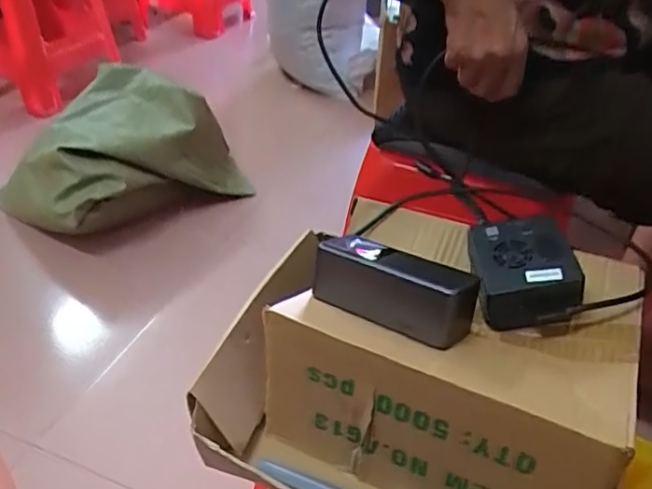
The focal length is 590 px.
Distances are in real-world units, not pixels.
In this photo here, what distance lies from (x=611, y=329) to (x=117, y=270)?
108.7cm

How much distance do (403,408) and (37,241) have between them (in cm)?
109.3

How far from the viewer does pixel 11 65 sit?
1.568m

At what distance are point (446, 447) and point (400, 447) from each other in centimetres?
4.0

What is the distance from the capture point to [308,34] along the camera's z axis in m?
1.595

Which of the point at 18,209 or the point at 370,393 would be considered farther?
the point at 18,209

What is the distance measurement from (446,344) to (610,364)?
116 mm

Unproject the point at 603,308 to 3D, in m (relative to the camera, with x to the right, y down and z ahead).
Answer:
(0.215, 0.049, 0.461)

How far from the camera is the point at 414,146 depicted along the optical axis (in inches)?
26.56

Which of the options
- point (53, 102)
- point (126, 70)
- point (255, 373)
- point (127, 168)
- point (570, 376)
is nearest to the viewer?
point (570, 376)

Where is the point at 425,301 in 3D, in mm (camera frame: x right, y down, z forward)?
(74, 43, 443)

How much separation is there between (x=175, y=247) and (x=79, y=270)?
21.5 centimetres

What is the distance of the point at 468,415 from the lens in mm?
409

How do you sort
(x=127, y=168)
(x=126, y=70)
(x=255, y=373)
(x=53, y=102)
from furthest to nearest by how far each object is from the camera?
(x=53, y=102), (x=126, y=70), (x=127, y=168), (x=255, y=373)

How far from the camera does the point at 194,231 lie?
51.73 inches

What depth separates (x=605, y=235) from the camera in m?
0.545

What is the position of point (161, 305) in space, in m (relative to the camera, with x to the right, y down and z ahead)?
(-0.359, 0.134, 1.295)

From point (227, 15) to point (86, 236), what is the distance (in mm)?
1240

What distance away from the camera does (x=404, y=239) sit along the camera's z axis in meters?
0.593

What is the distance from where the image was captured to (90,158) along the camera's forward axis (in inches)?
43.66

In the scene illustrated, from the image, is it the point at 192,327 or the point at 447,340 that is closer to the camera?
the point at 447,340

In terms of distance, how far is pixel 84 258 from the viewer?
129.7 centimetres
